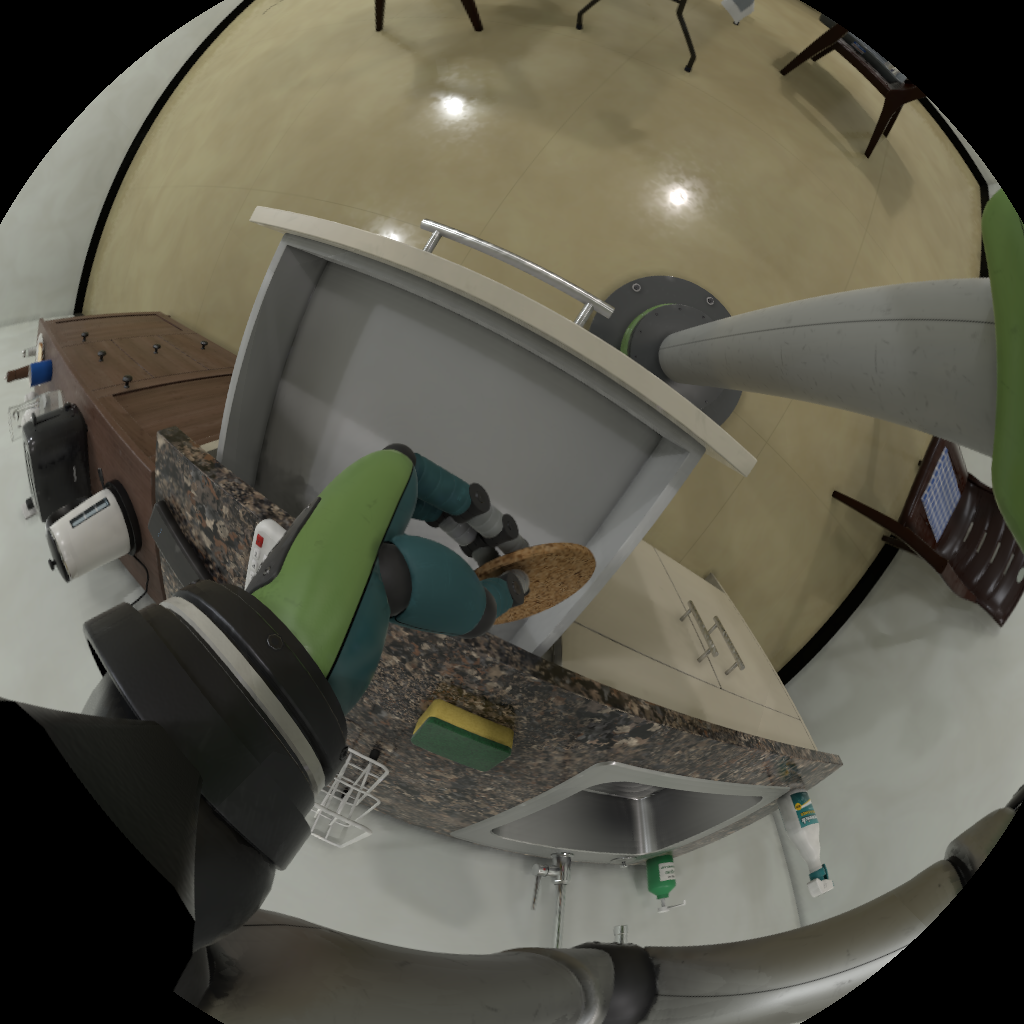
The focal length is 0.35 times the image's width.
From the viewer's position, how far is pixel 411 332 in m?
0.329

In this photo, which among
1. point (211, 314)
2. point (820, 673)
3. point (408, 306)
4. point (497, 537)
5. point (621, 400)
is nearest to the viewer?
point (497, 537)

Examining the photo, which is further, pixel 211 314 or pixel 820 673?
pixel 820 673

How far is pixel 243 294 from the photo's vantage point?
38.73 inches

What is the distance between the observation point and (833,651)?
114.3 cm

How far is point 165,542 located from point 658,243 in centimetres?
137.1

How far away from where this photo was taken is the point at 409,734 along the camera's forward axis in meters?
0.361

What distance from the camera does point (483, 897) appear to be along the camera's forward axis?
43.0 centimetres

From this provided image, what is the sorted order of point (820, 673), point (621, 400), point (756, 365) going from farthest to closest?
point (820, 673), point (756, 365), point (621, 400)

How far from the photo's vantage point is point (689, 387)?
87.4 centimetres

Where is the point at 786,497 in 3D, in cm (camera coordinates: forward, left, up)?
(108.2, -106.1, 5.6)

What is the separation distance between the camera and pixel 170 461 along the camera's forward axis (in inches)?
10.16

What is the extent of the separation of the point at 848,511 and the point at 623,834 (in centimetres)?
152.0

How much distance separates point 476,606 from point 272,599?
0.068 m

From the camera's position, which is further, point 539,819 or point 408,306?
point 539,819

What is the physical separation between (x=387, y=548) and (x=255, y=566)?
0.264 m

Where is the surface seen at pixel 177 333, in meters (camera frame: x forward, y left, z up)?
(0.875, 1.412, 0.753)

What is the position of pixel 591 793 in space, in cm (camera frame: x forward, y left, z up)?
(67.4, -19.9, -70.4)

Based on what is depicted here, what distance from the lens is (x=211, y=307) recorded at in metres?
1.004

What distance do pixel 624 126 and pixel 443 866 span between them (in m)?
2.158

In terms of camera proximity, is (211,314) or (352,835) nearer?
(352,835)

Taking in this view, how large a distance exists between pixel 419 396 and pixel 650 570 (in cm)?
72.0

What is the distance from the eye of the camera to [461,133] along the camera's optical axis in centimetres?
71.5
